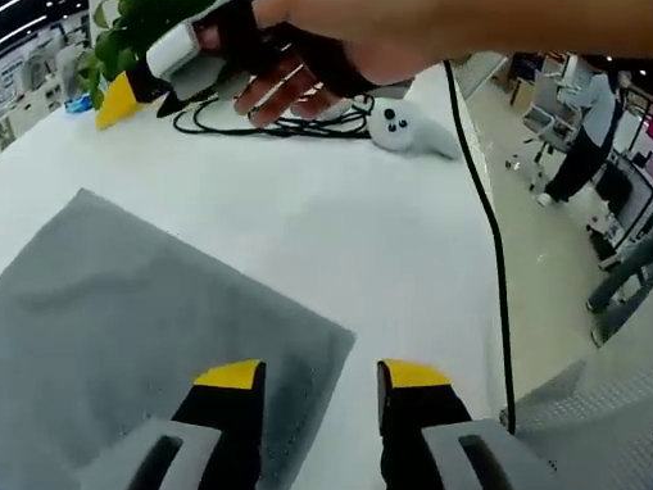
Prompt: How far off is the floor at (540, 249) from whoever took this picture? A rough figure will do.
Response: 155 centimeters

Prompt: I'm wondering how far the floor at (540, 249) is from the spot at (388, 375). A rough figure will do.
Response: 213 centimeters

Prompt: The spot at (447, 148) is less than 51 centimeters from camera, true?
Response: Yep

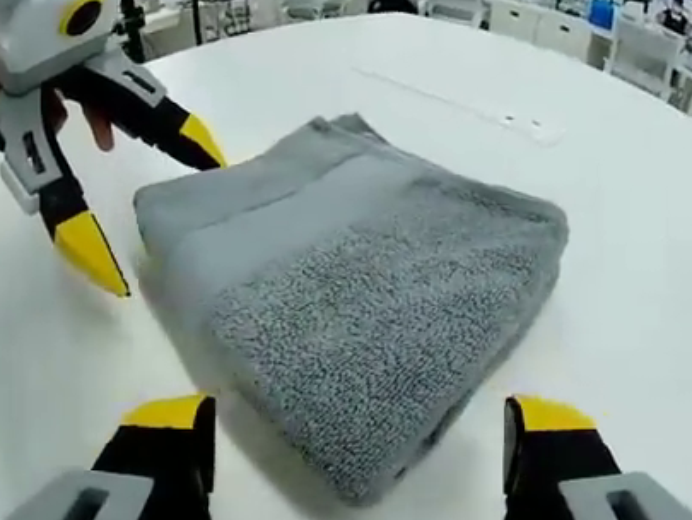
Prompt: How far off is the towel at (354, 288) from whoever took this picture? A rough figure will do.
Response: 14 centimeters

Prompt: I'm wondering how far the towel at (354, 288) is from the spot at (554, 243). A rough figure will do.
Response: 10 centimeters

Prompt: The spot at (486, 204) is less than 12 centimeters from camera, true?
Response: Nope

